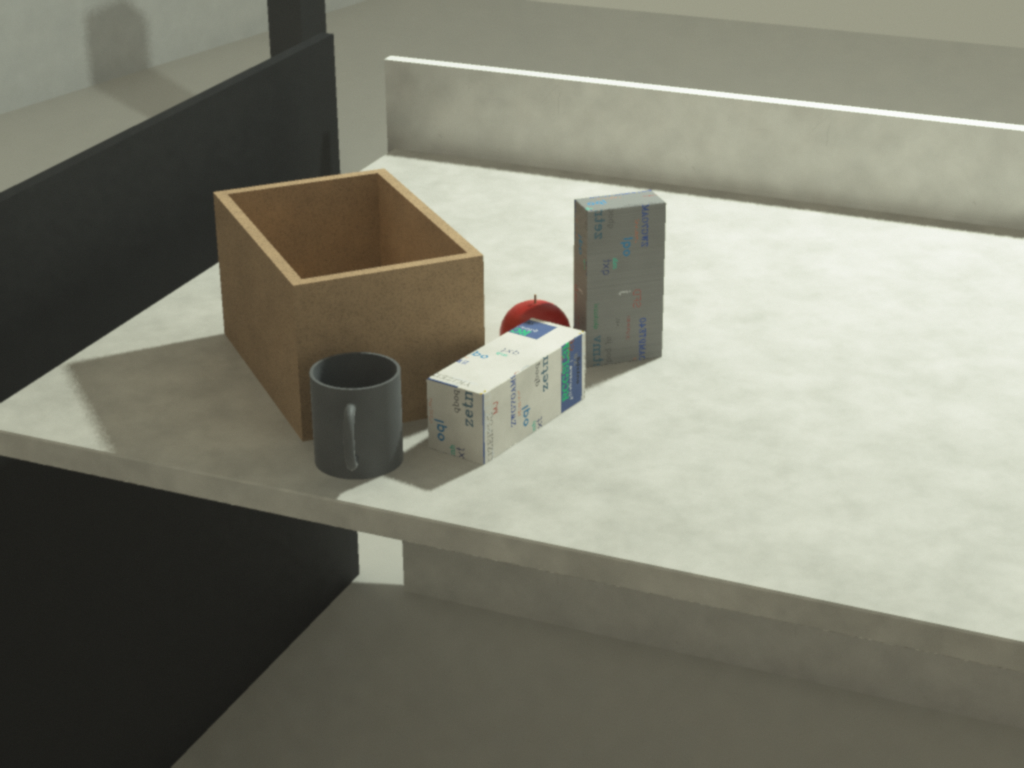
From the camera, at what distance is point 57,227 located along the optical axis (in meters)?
2.23

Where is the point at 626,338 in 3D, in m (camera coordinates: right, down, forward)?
(0.125, -0.050, 2.088)

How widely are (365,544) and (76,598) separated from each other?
0.91 metres

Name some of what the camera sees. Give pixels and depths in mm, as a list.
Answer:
- mug [357, 416]: 1827 mm

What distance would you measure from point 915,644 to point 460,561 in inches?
58.32

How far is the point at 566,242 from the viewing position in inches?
95.94

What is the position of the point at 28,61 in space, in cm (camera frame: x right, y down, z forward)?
(-140.9, -94.0, 556.9)

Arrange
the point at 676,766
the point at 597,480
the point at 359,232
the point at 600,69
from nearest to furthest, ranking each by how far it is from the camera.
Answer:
the point at 597,480 → the point at 359,232 → the point at 676,766 → the point at 600,69

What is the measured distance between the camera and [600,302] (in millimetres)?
2060

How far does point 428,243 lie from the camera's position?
6.703 ft

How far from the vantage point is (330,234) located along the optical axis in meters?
2.17

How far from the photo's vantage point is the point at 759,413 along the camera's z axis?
1982 mm

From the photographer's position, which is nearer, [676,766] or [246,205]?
[246,205]

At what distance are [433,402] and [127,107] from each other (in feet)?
12.89

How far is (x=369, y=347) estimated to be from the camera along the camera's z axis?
191.9cm

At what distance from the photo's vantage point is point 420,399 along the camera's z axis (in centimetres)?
196.6

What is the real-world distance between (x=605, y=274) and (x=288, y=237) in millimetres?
370

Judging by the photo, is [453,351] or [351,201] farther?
[351,201]
